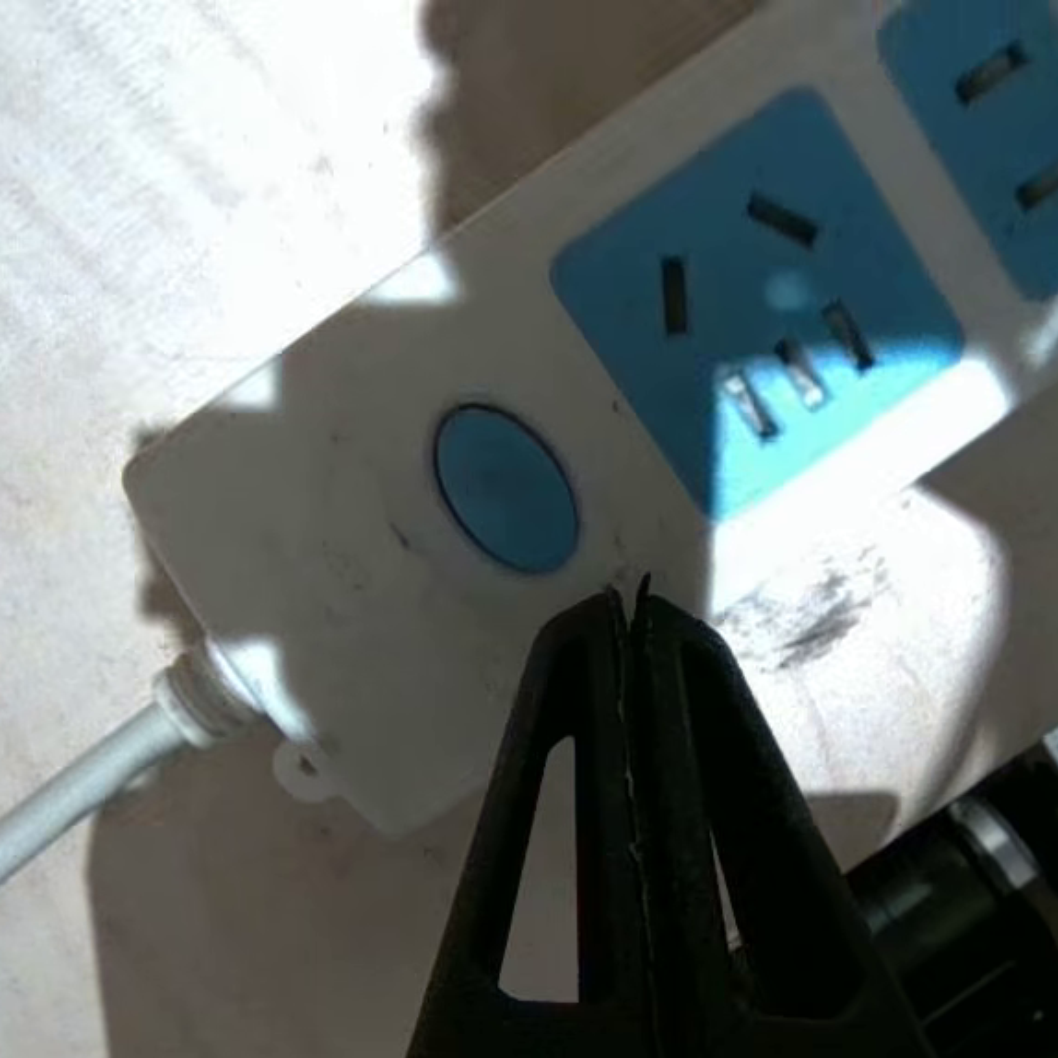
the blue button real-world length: 24 mm.
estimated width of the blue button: 14 mm.
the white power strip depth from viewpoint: 155 mm.
